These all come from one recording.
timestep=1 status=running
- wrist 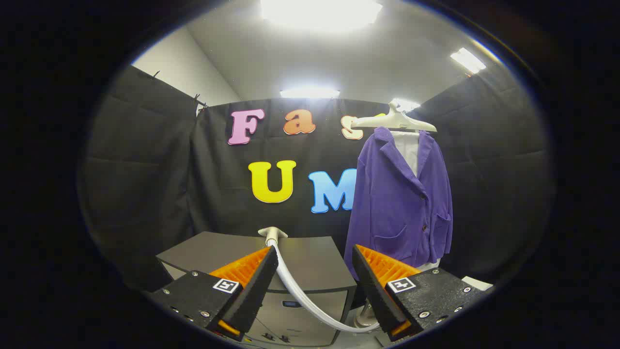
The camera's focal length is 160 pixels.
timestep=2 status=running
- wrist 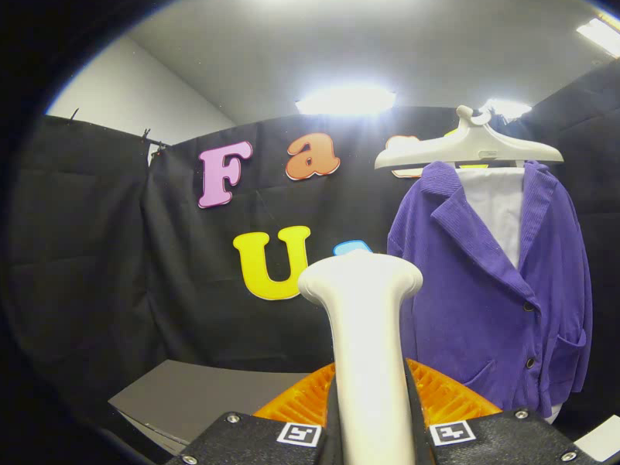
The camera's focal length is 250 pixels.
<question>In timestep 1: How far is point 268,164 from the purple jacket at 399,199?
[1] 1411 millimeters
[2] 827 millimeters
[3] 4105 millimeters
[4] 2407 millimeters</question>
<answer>[2] 827 millimeters</answer>
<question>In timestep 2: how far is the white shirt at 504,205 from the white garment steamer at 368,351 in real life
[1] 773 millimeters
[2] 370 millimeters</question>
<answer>[2] 370 millimeters</answer>
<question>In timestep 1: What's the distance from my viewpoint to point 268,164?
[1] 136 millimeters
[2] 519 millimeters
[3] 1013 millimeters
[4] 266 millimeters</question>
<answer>[3] 1013 millimeters</answer>
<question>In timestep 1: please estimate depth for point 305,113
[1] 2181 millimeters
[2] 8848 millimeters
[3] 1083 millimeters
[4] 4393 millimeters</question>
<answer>[3] 1083 millimeters</answer>
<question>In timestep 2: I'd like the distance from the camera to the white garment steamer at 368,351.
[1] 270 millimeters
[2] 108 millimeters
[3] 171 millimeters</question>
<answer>[2] 108 millimeters</answer>
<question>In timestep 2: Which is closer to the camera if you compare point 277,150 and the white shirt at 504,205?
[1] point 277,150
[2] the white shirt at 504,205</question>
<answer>[2] the white shirt at 504,205</answer>
